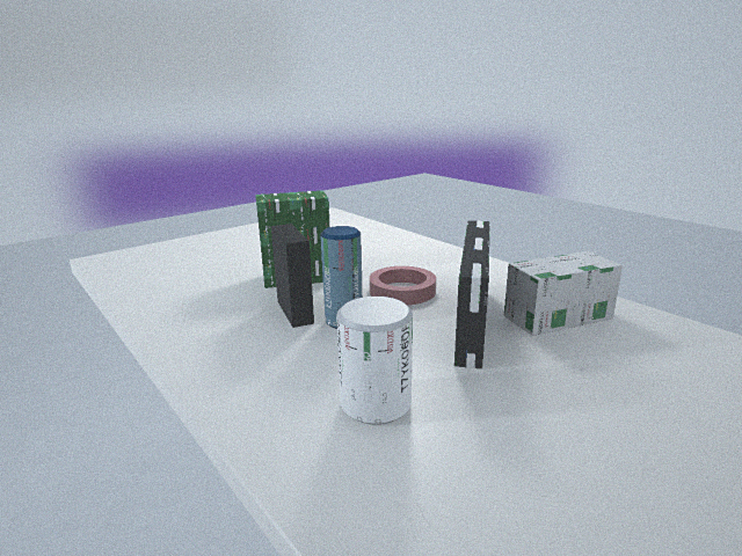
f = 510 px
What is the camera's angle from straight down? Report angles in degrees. 68
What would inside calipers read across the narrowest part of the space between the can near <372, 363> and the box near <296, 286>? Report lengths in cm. 17.1
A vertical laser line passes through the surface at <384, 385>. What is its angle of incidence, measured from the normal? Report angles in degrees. 90
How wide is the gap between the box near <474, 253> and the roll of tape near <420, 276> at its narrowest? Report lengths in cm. 4.2
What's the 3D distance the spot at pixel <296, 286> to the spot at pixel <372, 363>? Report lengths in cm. 24.2
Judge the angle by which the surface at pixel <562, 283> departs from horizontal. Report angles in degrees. 90
